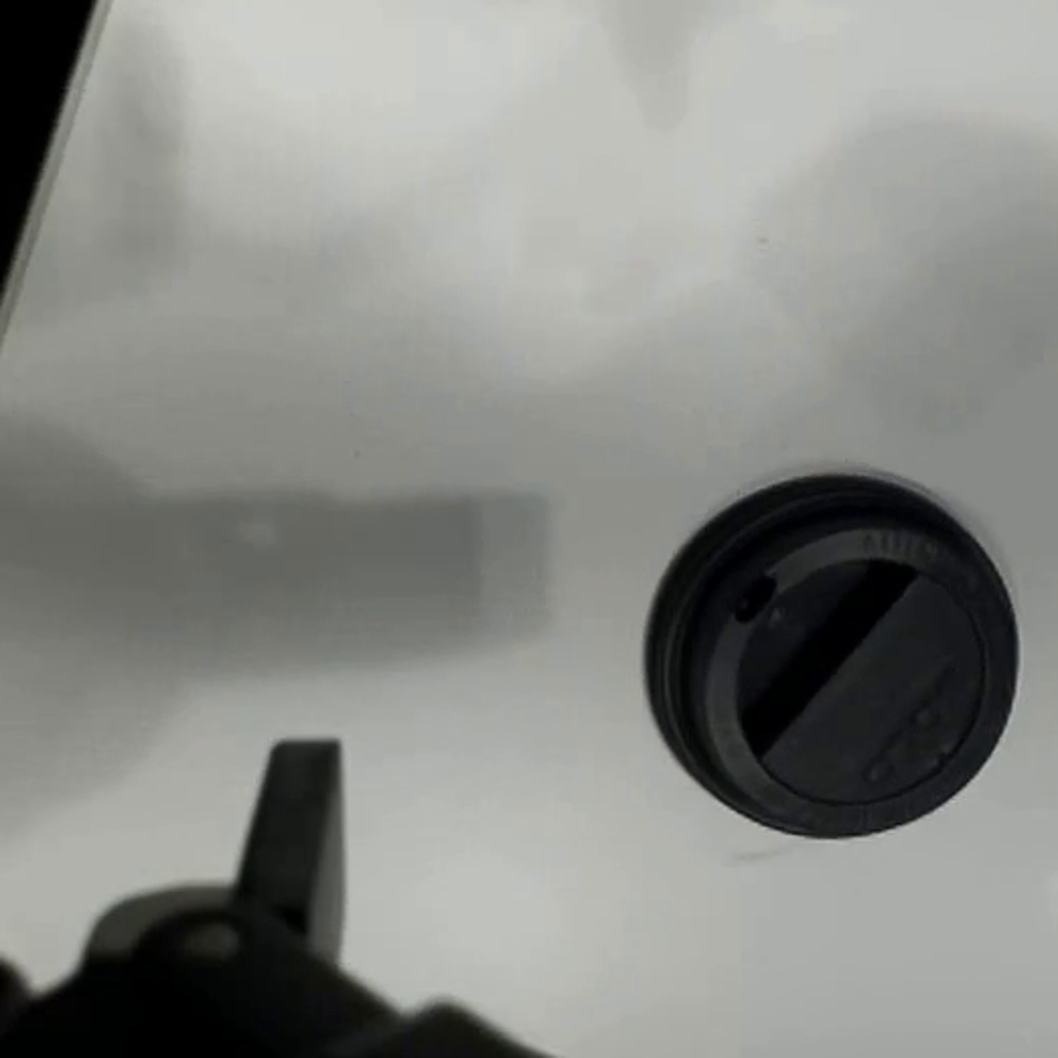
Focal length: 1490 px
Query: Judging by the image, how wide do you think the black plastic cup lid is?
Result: Roughly 75 mm.
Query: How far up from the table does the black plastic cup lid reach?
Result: It stands 24 mm high.
